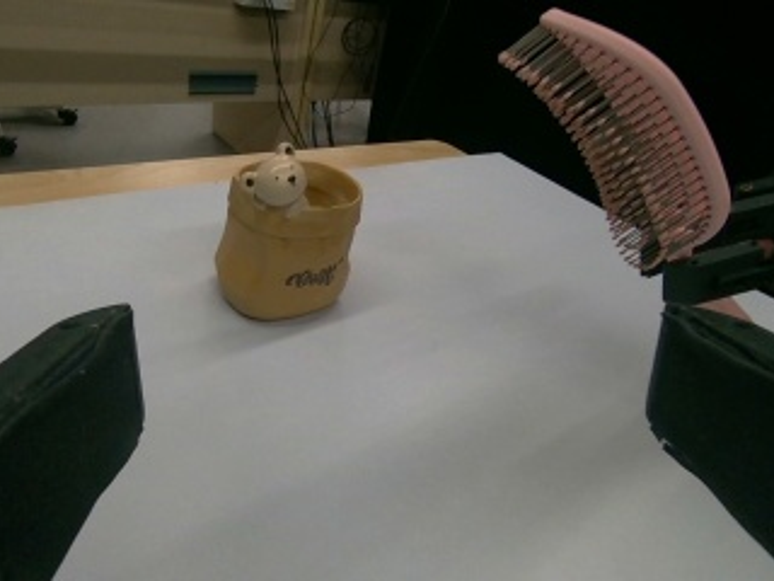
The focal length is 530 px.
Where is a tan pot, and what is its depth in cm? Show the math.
Pixel: (284, 255)
Endpoints: (225, 229), (346, 251)
Span in pixels = √((346 − 225)² + (251 − 229)²) = 123 px
Actual span ≈ 7.3 cm
Distance = focal length × actual span / span in pixels = 530 × 7.3 / 123 = 31.5 cm
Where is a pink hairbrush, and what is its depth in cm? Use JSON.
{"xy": [610, 90], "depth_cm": 18.7}
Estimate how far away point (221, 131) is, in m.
2.15
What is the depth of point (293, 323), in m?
0.33
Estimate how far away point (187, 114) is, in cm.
229.0
